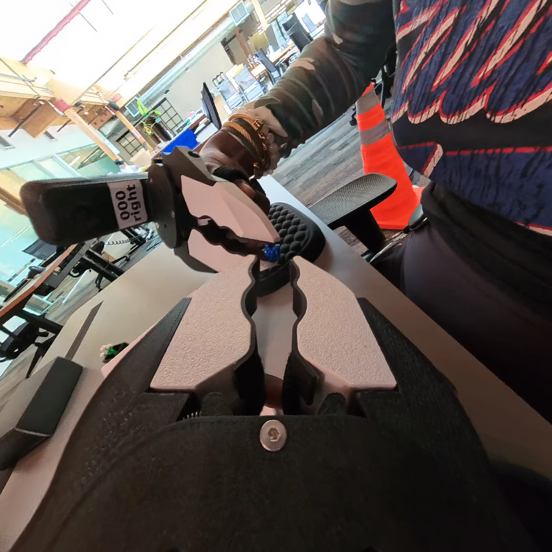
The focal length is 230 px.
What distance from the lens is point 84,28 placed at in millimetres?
4329

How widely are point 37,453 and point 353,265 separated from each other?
0.499m

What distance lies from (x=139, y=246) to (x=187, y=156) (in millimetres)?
4553

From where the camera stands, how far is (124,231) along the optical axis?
3885 millimetres

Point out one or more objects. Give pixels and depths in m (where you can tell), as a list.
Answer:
- chair armrest [352, 197]: 0.431 m
- orange cone [379, 155]: 1.047 m
- small black lego build [112, 349]
- white table [134, 298]: 0.515 m
- black block [38, 397]: 0.346 m

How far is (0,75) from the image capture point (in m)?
4.002

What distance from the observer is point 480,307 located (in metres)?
0.154

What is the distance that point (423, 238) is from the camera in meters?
0.213

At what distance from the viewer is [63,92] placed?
486.2 centimetres

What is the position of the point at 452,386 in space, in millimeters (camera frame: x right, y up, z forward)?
(100, -62, 131)

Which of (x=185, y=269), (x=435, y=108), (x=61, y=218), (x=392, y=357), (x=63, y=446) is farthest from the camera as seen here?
(x=185, y=269)

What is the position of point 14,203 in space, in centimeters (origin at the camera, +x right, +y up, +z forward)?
(-390.0, 108.8, 345.8)

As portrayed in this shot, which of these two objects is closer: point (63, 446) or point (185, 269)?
point (63, 446)

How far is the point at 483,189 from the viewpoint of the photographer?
0.411ft

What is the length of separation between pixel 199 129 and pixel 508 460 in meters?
2.680

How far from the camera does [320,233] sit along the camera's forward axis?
27.7cm

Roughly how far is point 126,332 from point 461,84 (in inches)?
20.42

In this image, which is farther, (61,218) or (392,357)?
(61,218)
